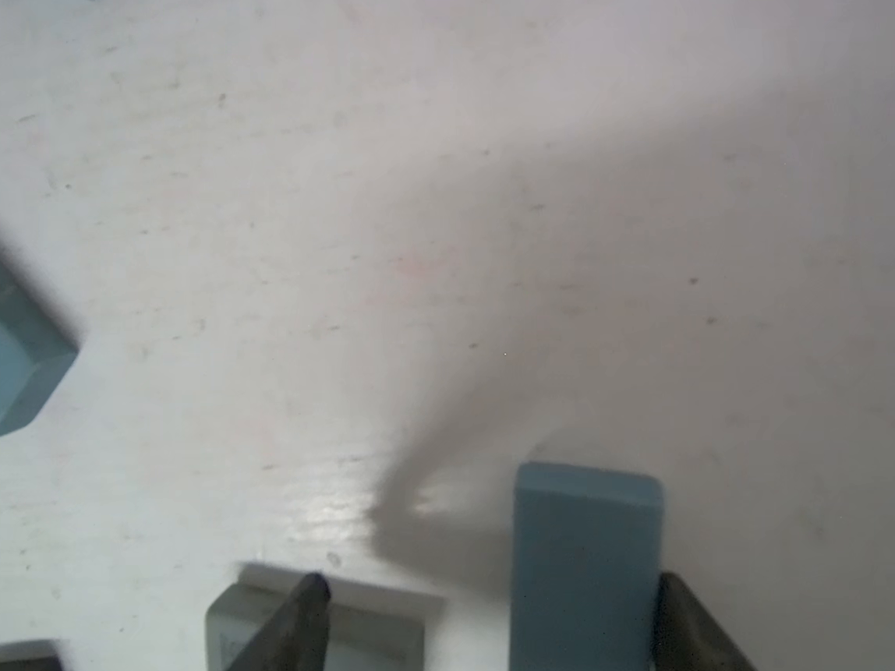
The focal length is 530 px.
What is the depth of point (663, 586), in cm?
9.0
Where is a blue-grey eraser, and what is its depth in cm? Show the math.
Position in the image: (586, 538)
Edge pixels: (511, 601), (654, 610)
Apparent size = sqrt((654 - 511)^2 + (610 - 601)^2) = 143 px
Actual size: about 2.4 cm
Depth = focal length * actual size / apparent size = 530 * 2.4 / 143 = 8.9 cm
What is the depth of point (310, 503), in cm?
11.0
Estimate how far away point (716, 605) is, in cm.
9.5
